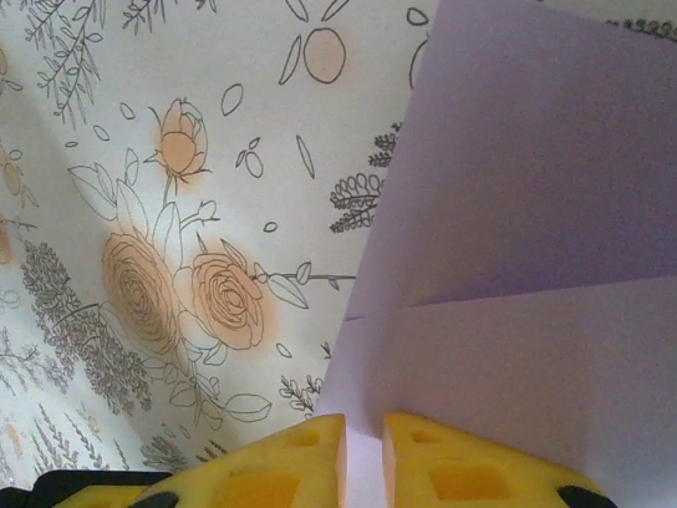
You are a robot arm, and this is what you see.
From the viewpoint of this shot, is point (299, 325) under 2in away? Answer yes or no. no
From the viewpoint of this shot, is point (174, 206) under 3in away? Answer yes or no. no
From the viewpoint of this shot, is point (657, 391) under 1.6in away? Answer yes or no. no
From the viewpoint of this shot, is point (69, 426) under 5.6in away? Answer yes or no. no
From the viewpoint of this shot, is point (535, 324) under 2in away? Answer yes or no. no
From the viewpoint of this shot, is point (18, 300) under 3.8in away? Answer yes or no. no
